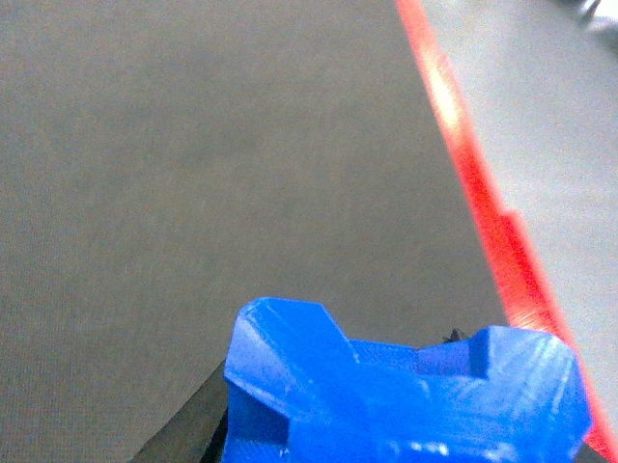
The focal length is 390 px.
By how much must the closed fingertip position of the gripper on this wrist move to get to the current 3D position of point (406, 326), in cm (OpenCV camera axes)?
(5.3, 3.8, 16.6)

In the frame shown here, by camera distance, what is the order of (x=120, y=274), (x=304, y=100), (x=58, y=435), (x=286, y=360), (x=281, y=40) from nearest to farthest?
1. (x=286, y=360)
2. (x=58, y=435)
3. (x=120, y=274)
4. (x=304, y=100)
5. (x=281, y=40)

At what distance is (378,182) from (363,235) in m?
0.069

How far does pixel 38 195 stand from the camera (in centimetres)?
30.2

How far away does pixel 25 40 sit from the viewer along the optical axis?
1.441 feet

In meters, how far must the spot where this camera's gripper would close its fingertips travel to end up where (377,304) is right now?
0.179

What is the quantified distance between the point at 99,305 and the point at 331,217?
0.591 feet

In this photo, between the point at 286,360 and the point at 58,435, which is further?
the point at 58,435

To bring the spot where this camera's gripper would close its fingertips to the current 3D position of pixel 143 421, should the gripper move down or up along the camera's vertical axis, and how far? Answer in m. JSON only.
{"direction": "down", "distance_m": 0.077}

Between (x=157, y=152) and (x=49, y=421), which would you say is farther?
(x=157, y=152)

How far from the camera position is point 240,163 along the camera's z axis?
1.154 feet

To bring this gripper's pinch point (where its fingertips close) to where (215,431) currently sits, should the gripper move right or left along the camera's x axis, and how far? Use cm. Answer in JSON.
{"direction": "left", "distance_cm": 2.6}

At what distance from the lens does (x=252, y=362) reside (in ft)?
0.213

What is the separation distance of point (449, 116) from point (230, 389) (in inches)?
17.80

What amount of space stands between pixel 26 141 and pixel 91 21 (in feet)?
0.787

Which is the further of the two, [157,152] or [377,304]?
[157,152]

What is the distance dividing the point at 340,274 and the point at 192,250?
0.362 ft

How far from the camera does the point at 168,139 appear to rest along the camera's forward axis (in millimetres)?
363

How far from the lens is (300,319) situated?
7.3 centimetres

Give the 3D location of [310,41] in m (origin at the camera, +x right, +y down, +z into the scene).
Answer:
(-0.008, -0.267, 0.521)

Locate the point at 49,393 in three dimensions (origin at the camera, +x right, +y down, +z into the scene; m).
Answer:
(-0.149, 0.086, 0.215)

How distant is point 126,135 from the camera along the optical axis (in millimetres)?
360

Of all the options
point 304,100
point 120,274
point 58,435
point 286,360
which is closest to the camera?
point 286,360

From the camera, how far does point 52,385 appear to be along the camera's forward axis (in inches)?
8.56

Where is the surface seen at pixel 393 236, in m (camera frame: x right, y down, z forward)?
(0.063, -0.002, 0.318)

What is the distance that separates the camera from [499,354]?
0.068m

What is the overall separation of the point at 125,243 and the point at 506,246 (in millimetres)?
304
